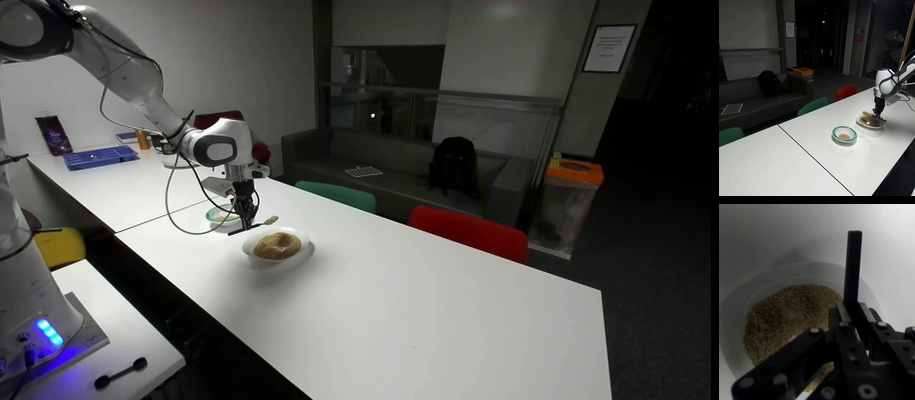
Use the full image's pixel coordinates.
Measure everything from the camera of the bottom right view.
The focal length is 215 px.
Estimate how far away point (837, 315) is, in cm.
15.5
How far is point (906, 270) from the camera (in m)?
0.28
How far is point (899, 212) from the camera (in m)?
0.26
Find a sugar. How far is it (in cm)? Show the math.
Location: (794, 311)
Edges: (743, 339), (838, 293)
Span in the image = sqrt((838 - 743)**2 + (339 - 293)**2) = 106 px
True span ~ 14.7 cm
Distance from the camera = focal length * true span / span in the image = 215 * 14.7 / 106 = 29.8 cm
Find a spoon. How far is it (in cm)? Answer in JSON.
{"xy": [853, 263], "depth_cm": 16.0}
